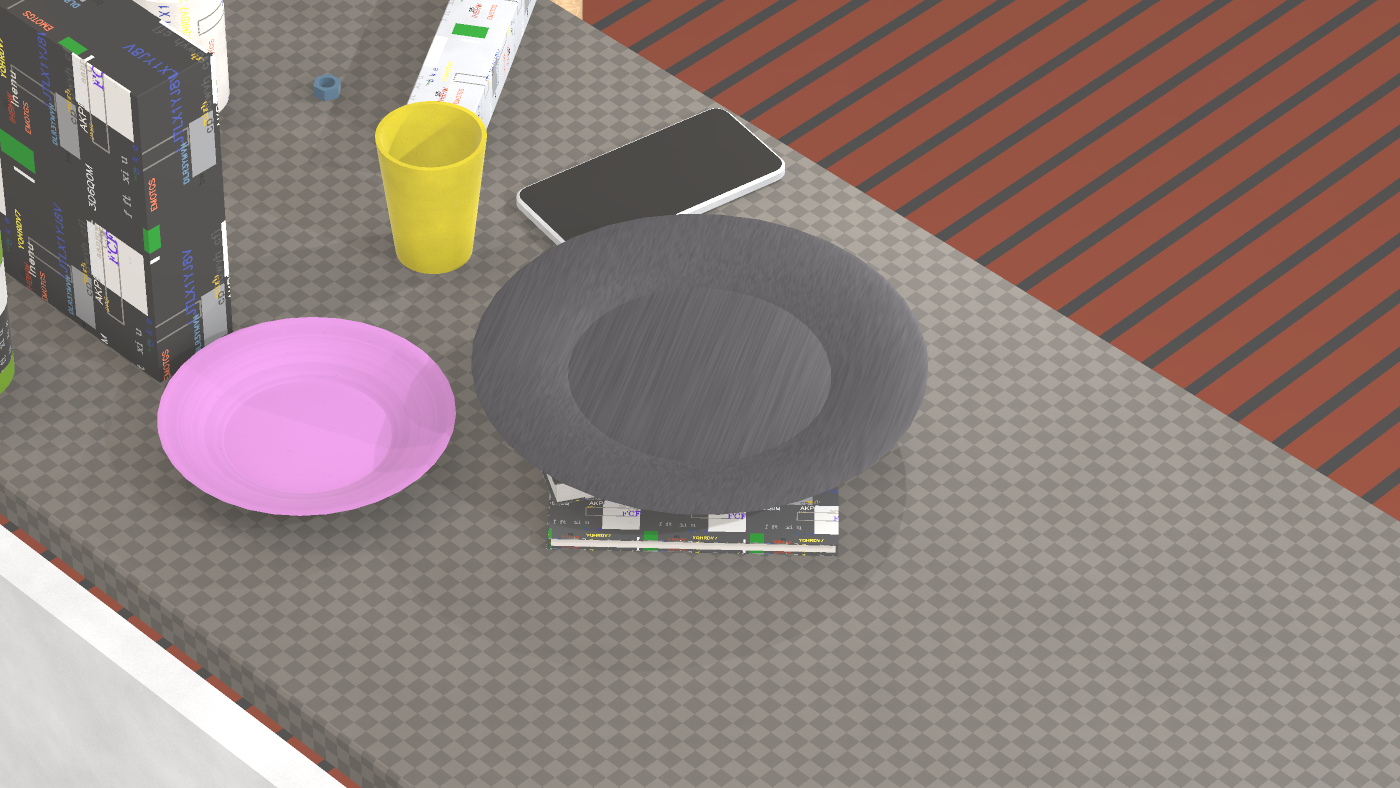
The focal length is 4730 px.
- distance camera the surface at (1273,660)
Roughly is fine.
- About 265cm from the camera.
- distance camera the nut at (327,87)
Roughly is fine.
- About 303cm from the camera.
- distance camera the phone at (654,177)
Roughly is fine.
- About 295cm from the camera.
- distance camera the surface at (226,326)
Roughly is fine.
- About 283cm from the camera.
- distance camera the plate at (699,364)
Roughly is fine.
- About 279cm from the camera.
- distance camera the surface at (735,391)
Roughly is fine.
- About 277cm from the camera.
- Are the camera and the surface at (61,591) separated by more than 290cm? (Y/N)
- N
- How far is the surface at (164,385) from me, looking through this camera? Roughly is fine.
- About 281cm from the camera.
